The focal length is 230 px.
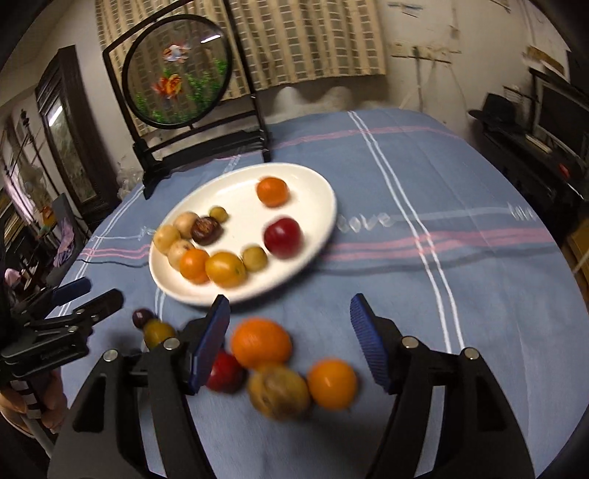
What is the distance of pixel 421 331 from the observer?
0.16 m

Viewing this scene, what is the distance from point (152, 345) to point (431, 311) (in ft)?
0.84

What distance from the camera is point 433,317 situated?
160 millimetres

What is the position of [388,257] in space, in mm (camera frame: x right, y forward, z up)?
(98, 215, -16)

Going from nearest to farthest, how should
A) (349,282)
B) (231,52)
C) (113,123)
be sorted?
(349,282), (231,52), (113,123)

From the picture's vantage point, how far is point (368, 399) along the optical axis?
5.15 inches

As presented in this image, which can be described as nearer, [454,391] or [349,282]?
[454,391]

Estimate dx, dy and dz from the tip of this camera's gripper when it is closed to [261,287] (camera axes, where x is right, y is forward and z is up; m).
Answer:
(-0.027, 0.061, -0.003)

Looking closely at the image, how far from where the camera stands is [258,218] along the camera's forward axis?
308 mm

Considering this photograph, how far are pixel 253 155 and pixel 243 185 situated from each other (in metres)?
0.18

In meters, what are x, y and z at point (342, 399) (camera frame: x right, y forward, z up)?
(0.034, 0.120, -0.104)

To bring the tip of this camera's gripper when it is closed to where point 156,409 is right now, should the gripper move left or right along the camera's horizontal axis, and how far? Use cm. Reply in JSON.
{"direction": "left", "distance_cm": 3.9}

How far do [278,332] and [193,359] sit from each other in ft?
0.31

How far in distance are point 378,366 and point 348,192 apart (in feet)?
0.86

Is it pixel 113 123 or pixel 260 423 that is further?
pixel 113 123

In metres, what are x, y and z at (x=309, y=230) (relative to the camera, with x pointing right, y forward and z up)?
(0.020, 0.262, 0.011)

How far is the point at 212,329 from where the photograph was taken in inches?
3.48

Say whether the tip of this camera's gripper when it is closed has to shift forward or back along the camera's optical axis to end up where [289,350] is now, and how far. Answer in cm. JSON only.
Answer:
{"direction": "forward", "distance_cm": 2.9}

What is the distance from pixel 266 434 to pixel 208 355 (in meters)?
0.11

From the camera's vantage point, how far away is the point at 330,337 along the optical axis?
17.5 cm

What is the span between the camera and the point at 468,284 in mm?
165

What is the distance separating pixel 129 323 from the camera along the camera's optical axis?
225 millimetres

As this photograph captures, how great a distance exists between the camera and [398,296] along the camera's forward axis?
18.4cm

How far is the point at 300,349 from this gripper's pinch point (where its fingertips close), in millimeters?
71

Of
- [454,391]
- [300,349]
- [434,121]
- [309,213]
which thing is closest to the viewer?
[454,391]

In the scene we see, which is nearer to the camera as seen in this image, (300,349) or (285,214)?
(300,349)

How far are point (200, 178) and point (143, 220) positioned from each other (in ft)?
0.53
